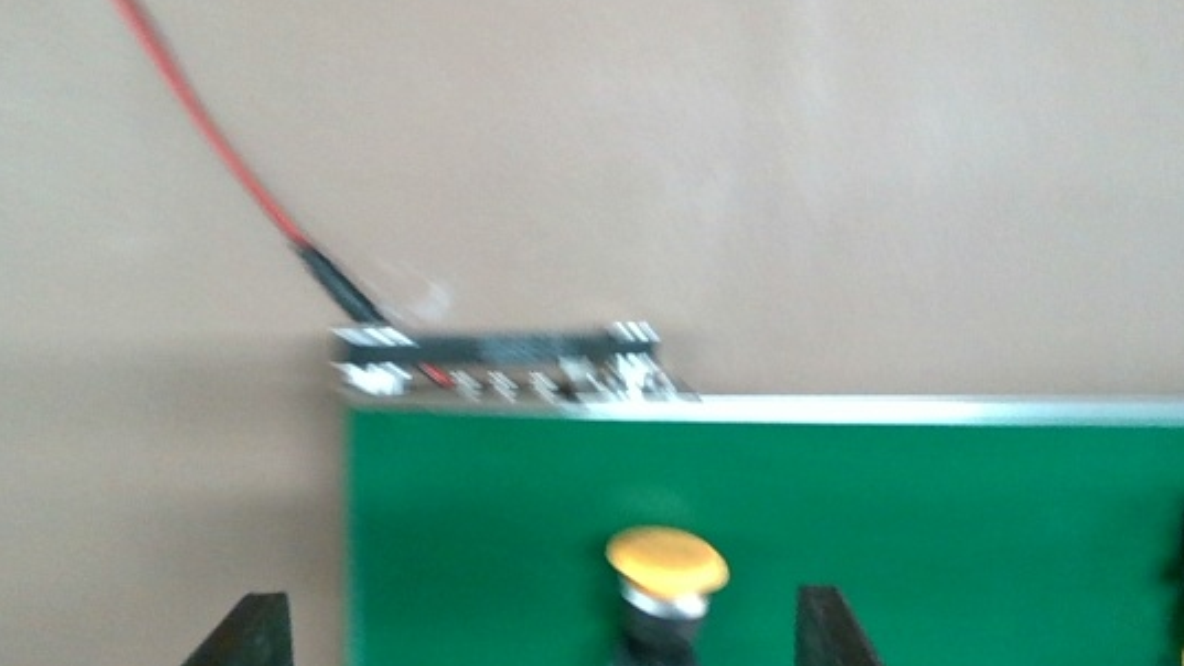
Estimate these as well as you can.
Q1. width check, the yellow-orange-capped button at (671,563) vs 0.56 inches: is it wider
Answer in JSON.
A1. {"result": true}

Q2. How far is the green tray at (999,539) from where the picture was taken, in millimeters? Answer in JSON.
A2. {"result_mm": 336}

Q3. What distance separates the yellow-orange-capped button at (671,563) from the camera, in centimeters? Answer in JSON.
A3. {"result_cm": 31.2}

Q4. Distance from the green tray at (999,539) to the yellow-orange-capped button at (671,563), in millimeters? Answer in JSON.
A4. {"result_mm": 134}

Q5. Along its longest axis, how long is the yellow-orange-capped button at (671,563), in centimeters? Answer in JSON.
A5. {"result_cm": 4.2}

